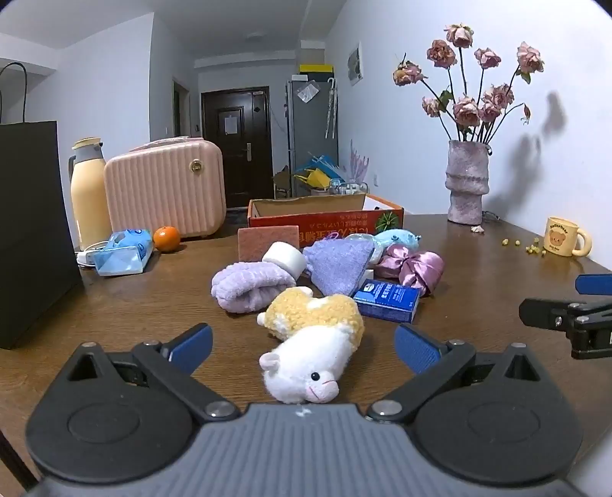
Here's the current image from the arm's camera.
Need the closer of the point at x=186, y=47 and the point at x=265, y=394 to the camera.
The point at x=265, y=394
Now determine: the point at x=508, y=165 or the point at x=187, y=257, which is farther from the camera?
The point at x=508, y=165
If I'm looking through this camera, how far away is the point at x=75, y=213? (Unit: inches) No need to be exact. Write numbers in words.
Twenty-three inches
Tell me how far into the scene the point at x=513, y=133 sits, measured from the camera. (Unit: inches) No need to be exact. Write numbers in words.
Twenty-seven inches
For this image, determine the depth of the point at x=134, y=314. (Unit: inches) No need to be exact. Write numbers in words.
Fourteen inches
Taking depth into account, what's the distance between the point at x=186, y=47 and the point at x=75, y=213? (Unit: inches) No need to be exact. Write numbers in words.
One hundred fifty-nine inches
